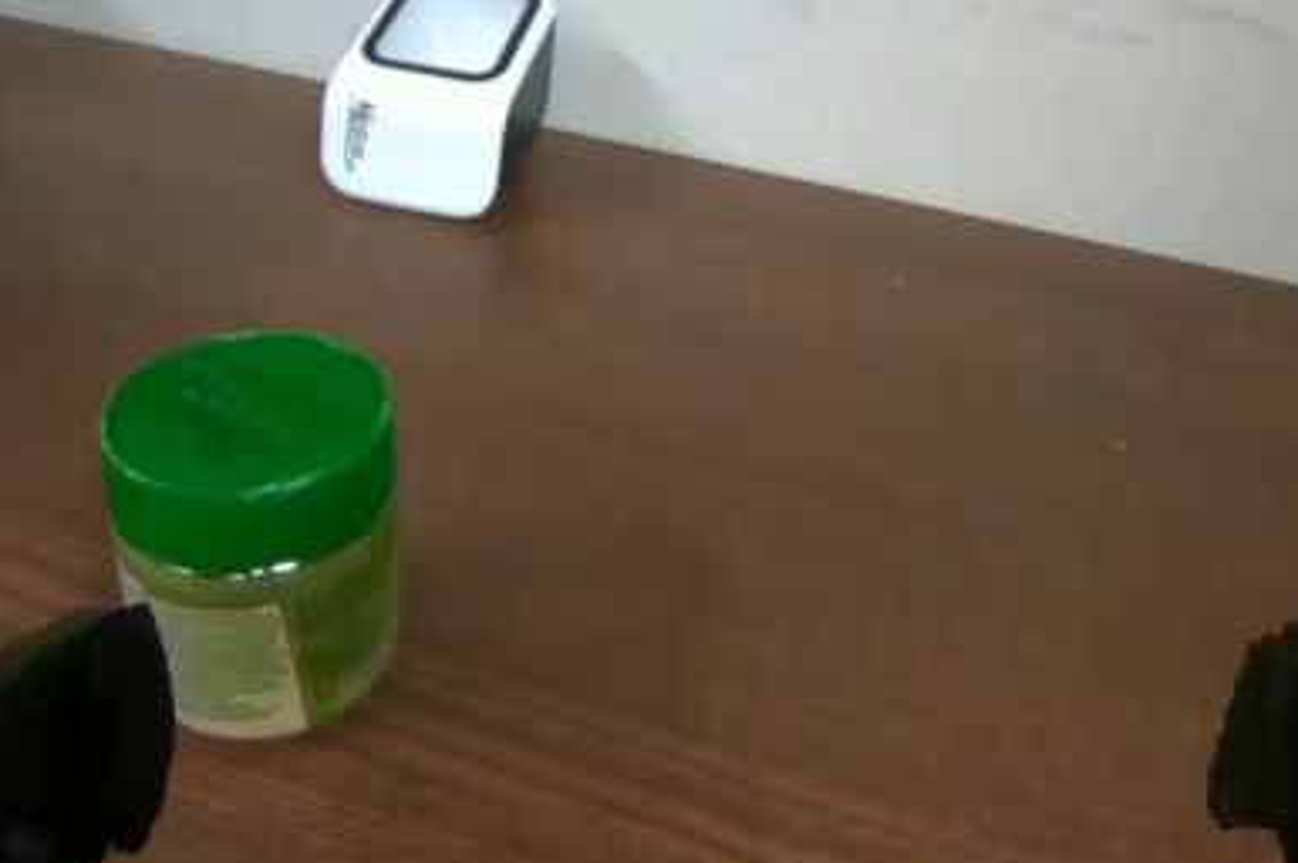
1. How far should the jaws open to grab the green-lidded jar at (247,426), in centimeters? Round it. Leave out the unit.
6
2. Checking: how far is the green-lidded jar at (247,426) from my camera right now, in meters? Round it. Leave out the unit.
0.26
